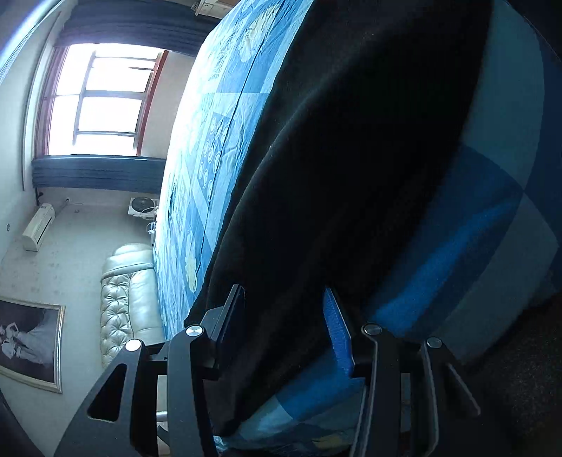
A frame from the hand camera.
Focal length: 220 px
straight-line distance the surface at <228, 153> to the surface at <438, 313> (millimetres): 272
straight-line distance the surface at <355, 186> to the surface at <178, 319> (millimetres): 773
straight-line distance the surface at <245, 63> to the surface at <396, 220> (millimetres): 321
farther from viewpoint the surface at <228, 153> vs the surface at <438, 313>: surface at <228, 153>
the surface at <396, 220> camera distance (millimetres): 91
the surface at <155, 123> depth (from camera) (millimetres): 2362
